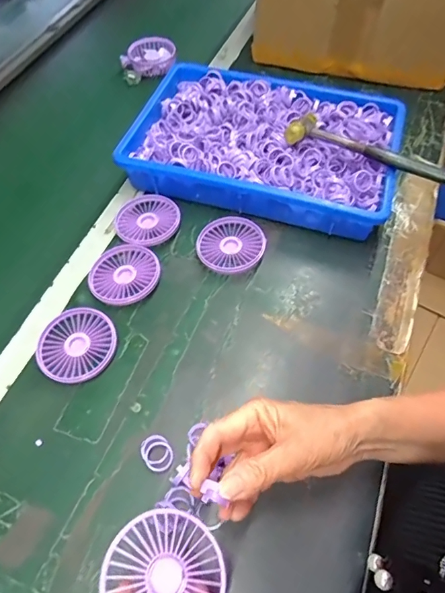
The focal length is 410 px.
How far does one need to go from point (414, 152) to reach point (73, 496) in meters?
0.653

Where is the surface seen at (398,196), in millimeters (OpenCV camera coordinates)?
(249, -141, 587)

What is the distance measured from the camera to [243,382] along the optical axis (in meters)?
0.456

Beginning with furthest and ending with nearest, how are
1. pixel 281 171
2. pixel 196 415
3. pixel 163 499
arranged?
pixel 281 171, pixel 196 415, pixel 163 499

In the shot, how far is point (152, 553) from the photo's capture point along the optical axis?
295 millimetres

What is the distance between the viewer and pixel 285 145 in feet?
1.825

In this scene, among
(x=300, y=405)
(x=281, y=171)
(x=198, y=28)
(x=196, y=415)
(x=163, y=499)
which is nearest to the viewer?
(x=300, y=405)

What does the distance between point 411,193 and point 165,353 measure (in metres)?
0.414

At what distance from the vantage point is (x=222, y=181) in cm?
53.0

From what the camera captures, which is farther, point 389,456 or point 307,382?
point 307,382

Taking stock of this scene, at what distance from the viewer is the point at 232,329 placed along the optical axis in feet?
1.606

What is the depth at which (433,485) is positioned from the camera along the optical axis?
36.1cm

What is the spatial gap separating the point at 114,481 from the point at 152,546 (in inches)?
4.69

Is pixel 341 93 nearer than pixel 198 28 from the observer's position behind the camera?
Yes

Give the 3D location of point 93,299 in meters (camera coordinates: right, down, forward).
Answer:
(-0.155, 0.004, 0.498)

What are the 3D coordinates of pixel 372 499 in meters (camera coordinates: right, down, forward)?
(0.143, 0.193, 0.394)

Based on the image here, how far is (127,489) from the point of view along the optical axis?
0.398 meters

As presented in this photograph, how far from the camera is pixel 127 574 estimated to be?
0.284m

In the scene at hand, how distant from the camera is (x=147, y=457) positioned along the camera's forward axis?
0.411 metres

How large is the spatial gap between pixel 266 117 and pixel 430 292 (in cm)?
57.6

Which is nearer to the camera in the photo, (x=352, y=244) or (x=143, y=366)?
(x=143, y=366)

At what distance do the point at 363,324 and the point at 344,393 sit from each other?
9.1 cm

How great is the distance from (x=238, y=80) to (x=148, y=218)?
0.273m
